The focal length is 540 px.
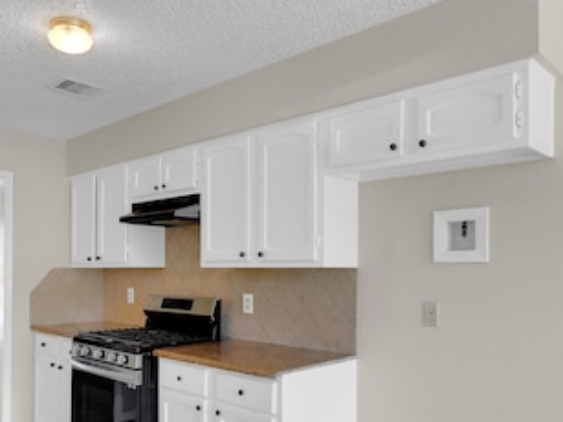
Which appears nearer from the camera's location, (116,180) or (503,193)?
(503,193)

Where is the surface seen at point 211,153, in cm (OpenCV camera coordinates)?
(-43, -33, 329)

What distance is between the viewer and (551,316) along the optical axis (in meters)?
2.28

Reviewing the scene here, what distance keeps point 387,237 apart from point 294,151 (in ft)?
2.14

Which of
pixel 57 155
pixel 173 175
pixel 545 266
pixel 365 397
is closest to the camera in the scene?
pixel 545 266

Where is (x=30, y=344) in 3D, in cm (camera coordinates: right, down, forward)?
(-201, 106, 406)

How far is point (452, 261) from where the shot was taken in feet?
8.38

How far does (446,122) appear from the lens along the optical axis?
92.9 inches

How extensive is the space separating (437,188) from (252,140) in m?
1.03

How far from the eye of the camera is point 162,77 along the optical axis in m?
3.21

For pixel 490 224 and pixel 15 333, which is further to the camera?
pixel 15 333

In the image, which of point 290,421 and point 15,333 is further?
point 15,333

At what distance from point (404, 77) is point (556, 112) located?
0.63 metres

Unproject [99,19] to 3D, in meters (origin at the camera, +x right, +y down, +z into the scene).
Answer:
(-0.83, -0.85, 2.49)

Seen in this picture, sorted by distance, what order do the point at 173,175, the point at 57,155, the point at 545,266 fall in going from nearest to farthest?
the point at 545,266 → the point at 173,175 → the point at 57,155

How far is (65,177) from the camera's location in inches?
177

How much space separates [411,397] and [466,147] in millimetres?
1207

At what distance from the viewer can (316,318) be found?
3.02 meters

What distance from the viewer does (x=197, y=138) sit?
11.1 ft

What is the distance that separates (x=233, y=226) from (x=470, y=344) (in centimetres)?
139

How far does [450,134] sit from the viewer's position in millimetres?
2342

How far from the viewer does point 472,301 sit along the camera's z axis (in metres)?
2.48

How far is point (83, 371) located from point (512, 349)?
2.47 m
